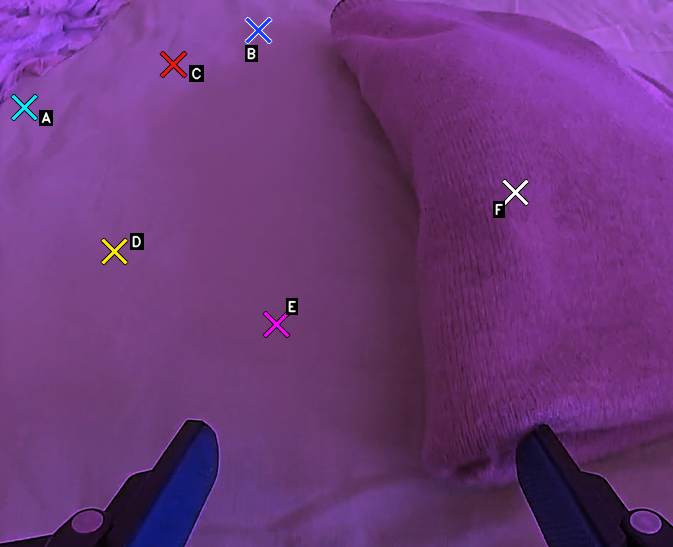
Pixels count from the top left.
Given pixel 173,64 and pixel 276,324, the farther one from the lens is pixel 173,64.
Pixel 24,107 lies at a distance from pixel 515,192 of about 36.5 cm.
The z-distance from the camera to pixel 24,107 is 29.5 cm.
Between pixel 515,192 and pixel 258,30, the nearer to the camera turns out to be pixel 515,192.
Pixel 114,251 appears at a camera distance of 20.0 cm.
